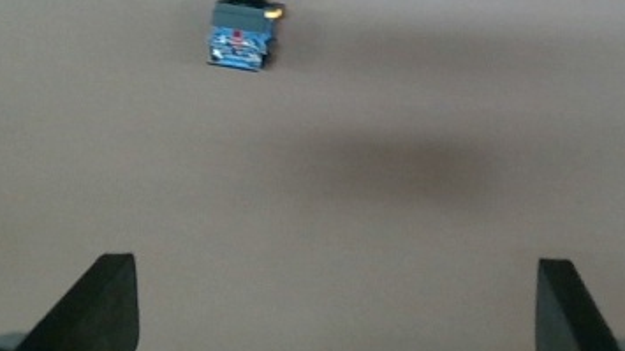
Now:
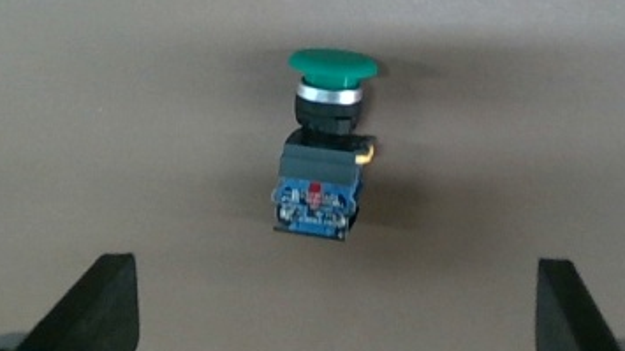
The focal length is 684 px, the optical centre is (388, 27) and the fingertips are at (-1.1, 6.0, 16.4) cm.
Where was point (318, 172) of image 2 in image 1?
[239, 23]
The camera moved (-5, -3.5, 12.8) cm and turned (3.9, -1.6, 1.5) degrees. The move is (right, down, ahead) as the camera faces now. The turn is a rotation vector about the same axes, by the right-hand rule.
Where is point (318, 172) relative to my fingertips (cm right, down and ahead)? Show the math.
Same point in image 1: (239, 23)
Lens distortion: small
Corrected for the turn = (239, 23) rotated by (-3.9, 1.6, -1.5) degrees = (259, 73)
Parallax in y = 73 - 172 = -99 px
Pixels from centre = 73 - 27 = 46 px
Depth = (focal length * move down - pixels from centre * move ahead) / parallax = (684 * (-3.5) - 46 * 12.8) / (-99) = (-2394 - 588.8) / (-99) = -2982.8 / (-99) = 30.1 cm
Right of the camera = (x - centre x) * depth / focal length = (318 - 388) * 30.1 / 684 = -3.1 cm
Down from the camera = (y - centre y) * depth / focal length = (172 - 27) * 30.1 / 684 = 6.4 cm
From the fingertips = (right, down, depth) - fingertips = (-3.1, 6.4, 30.1) - (-1.1, 6.0, 16.4) = (-2.0, 0.4, 13.7) cm
If I closed now, would that point be between the fingertips? no
